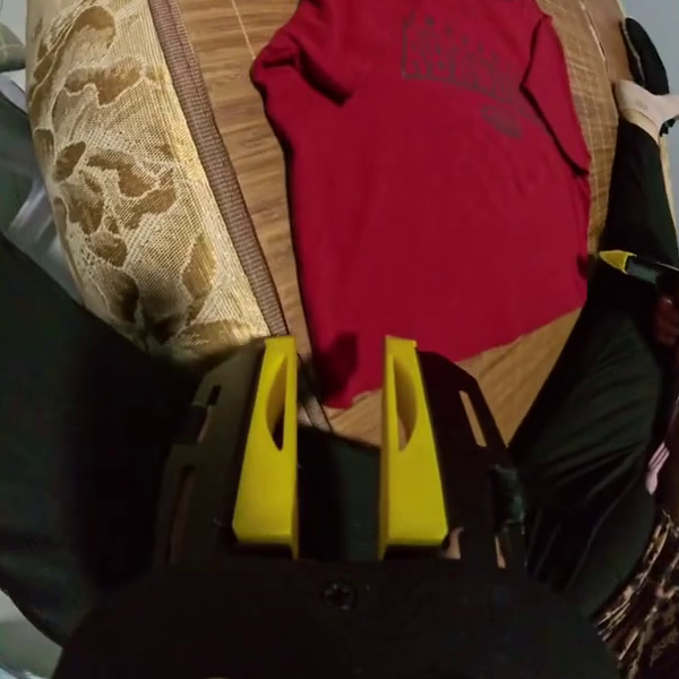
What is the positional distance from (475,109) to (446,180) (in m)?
0.092

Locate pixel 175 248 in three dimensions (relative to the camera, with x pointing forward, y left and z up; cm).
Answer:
(16.3, 9.2, 5.2)

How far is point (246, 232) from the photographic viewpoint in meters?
0.172

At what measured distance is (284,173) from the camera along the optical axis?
0.576 ft

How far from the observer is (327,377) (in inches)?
8.57

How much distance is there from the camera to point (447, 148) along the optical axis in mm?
232

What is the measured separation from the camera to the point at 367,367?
238 mm

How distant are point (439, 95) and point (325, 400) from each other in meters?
0.266

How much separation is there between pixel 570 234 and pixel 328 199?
37.8cm

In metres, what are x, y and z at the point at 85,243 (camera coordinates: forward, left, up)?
(0.157, 0.159, 0.060)

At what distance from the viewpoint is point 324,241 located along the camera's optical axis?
0.640 ft

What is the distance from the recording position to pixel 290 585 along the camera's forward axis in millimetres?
46

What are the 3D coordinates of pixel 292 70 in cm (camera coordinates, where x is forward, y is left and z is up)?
(15.5, 2.9, 16.5)

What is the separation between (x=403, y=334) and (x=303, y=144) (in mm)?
155

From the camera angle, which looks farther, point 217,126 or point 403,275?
point 403,275

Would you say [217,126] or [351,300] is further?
[351,300]

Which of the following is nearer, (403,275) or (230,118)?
(230,118)

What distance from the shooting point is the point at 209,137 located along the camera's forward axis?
0.148 metres

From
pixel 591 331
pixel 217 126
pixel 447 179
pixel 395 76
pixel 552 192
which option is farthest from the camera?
pixel 591 331

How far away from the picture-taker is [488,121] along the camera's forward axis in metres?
0.248

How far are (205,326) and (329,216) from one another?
4.02 inches

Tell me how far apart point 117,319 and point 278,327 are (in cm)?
10.6

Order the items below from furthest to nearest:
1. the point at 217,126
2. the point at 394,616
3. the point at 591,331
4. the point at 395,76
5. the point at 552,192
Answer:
1. the point at 591,331
2. the point at 552,192
3. the point at 395,76
4. the point at 217,126
5. the point at 394,616
